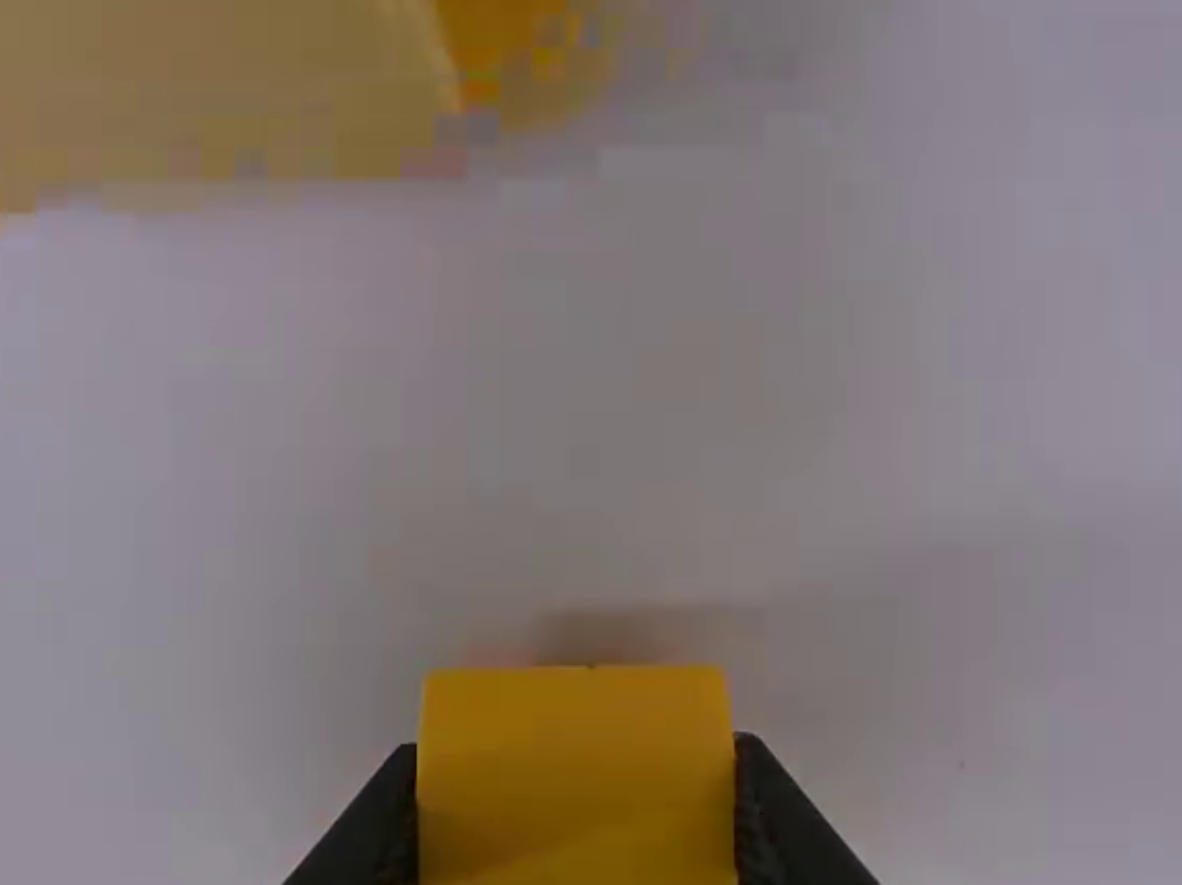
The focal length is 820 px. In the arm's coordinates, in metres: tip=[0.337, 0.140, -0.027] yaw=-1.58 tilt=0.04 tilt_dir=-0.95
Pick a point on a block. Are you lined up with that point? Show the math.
Block: at (579, 811)
Going straight down, the gripper lands at: (574, 786)
Offset right in the image: about 0.001 m
Offset up in the image: about 0.010 m (as if seen from straight overhead; perspective puts the point's pixel below the landing spot)
Image right, in the arm's axes = (cos(yaw), sin(yaw)) = (cos(-1.58), sin(-1.58)) = (-0.009, -1.000)
Image up, in the arm's axes = (-sin(yaw), cos(yaw)) = (1.000, -0.009)
Move = offset right * image right + offset up * image up = 0.001 * (-0.009, -1.000) + 0.010 * (1.000, -0.009) = (0.010, -0.001) m
Target = tip + move = (0.337, 0.140) + (0.010, -0.001) = (0.347, 0.139) m
Distance to move = sqrt(0.010^2 + (-0.001)^2) = 0.010 m
Lined up (within 0.02 m)? 0.010 < 0.02, so yes
